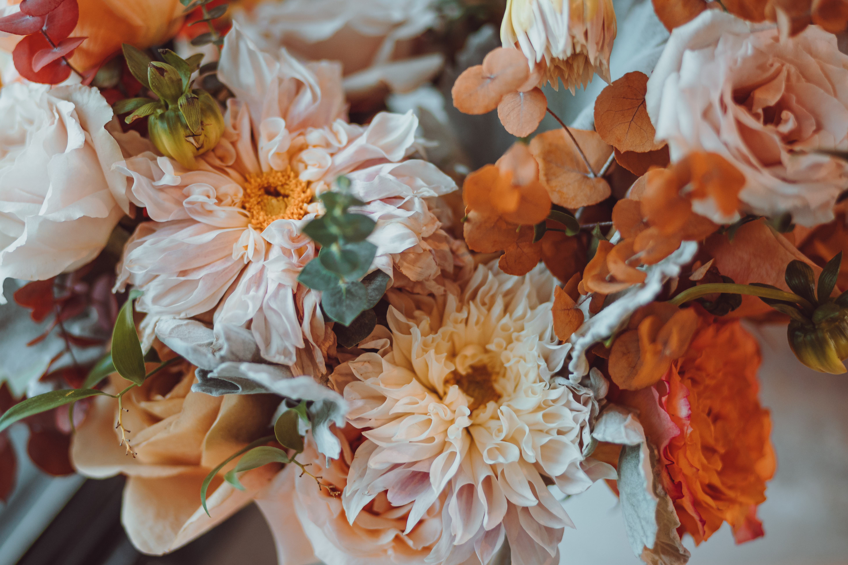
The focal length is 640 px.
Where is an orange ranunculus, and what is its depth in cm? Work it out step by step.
Position in the image: (718, 434)
Opposite edges: (717, 322), (718, 527)
Size in the image = sqrt((718 - 717)**2 + (527 - 322)**2) = 205 px
Actual size ~ 7.8 cm
Distance = focal length * actual size / size in the image = 640 * 7.8 / 205 = 24.4 cm
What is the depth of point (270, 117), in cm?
24.9
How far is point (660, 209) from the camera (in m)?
0.172
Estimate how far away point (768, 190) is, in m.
0.172
